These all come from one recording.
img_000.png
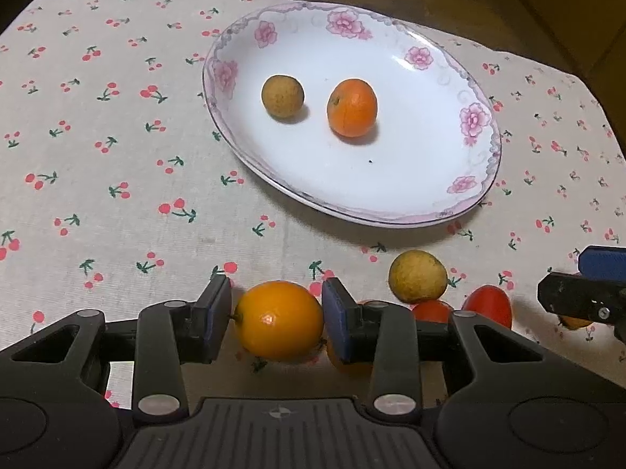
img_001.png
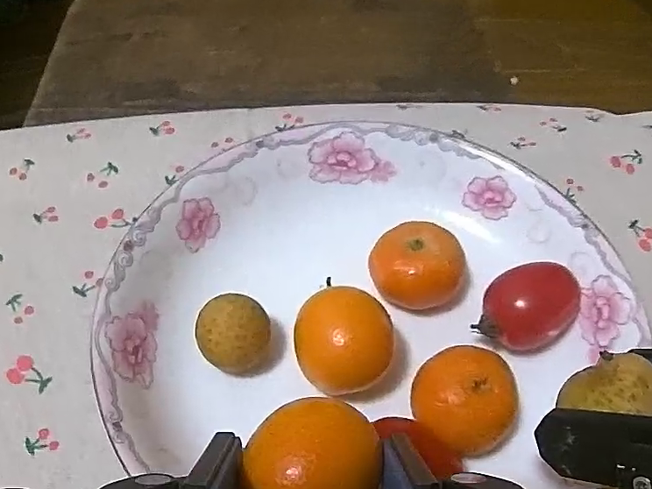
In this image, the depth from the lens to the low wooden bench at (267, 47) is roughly 373 mm.
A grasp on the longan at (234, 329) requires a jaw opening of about 25 mm.
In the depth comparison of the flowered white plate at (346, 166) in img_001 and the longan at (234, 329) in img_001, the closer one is the longan.
